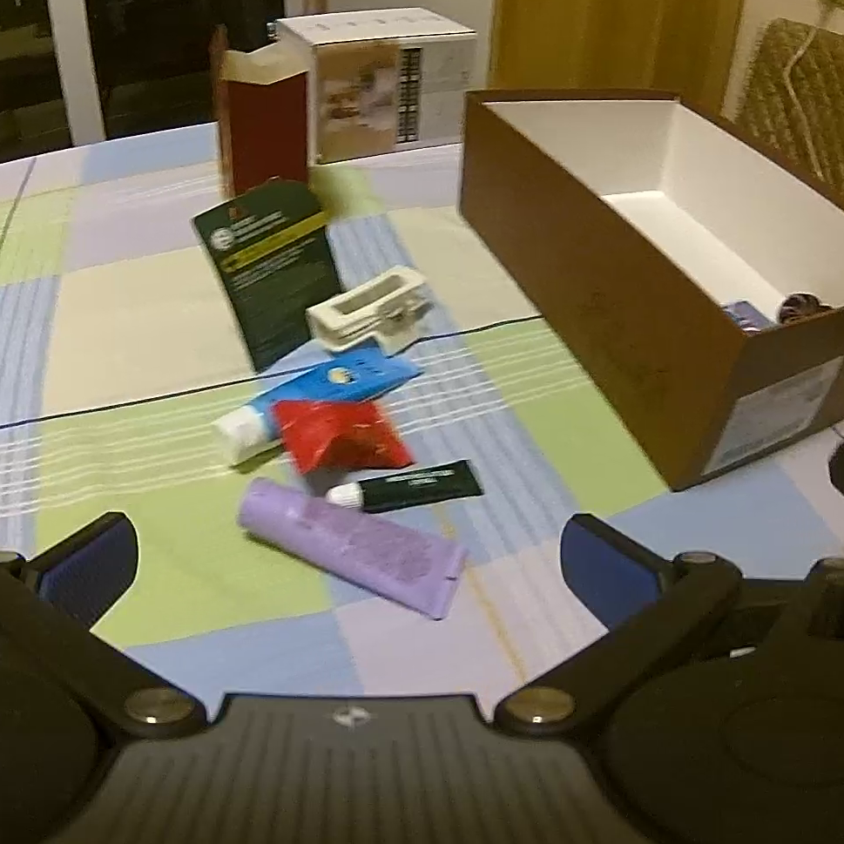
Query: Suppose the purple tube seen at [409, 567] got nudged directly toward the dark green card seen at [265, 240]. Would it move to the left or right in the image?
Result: left
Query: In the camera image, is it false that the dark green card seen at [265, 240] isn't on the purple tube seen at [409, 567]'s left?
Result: yes
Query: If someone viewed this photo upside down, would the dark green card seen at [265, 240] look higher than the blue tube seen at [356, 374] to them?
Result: no
